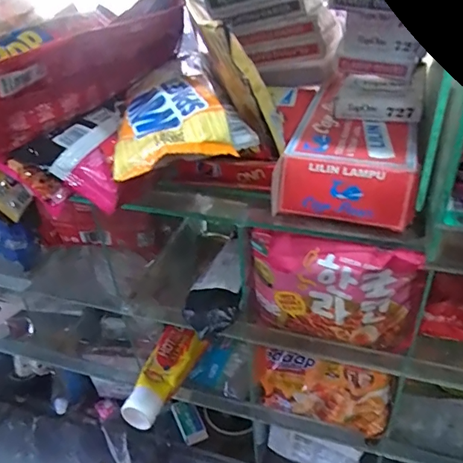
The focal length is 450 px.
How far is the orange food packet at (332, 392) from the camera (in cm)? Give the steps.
Endpoints: (256, 376), (390, 409)
Physical size: about 13.4 cm
Size in pixels = sqrt((390 - 256)^2 + (409 - 376)^2) = 138 px
Depth = focal length * physical size / size in pixels = 450 * 13.4 / 138 = 43.7 cm
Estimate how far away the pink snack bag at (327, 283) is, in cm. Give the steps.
Endpoints: (253, 275), (421, 299)
Physical size: about 13.1 cm
Size in pixels = sqrt((421 - 253)^2 + (299 - 275)^2) = 170 px
Depth = focal length * physical size / size in pixels = 450 * 13.1 / 170 = 34.7 cm
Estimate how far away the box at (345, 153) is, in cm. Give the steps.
Endpoints: (342, 77), (342, 221)
Physical size: about 11.2 cm
Size in pixels = 221 - 77 = 144 px
Depth = focal length * physical size / size in pixels = 450 * 11.2 / 144 = 35.0 cm
